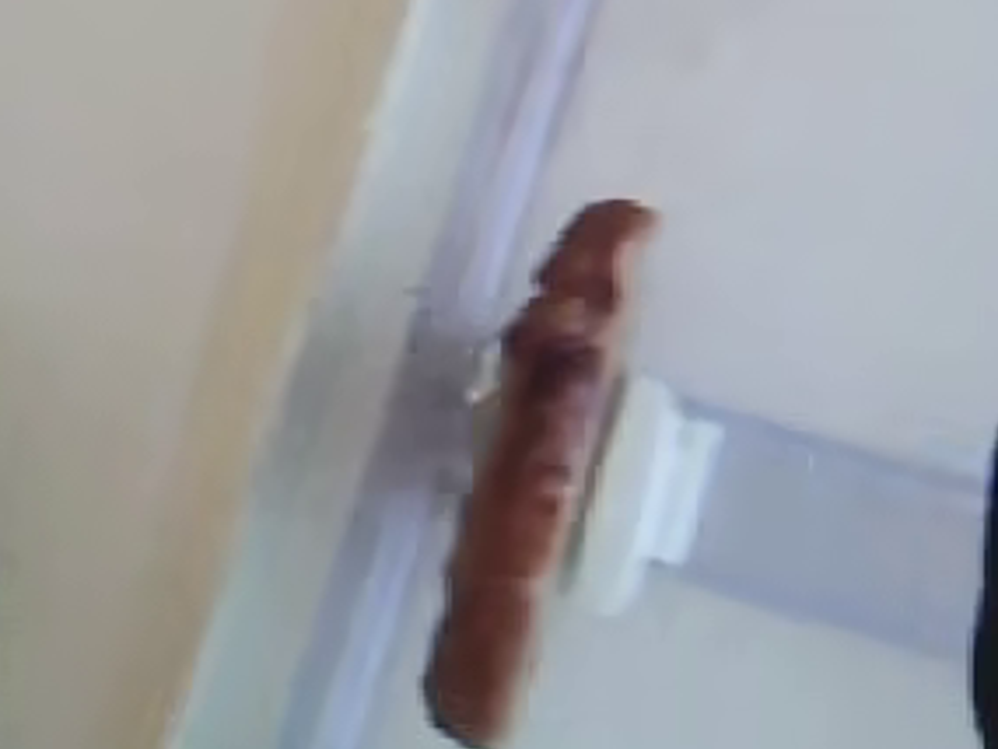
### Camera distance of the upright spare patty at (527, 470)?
roughly 24.3 cm

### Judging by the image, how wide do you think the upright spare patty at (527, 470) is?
roughly 1.7 cm

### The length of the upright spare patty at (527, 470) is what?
roughly 8.8 cm

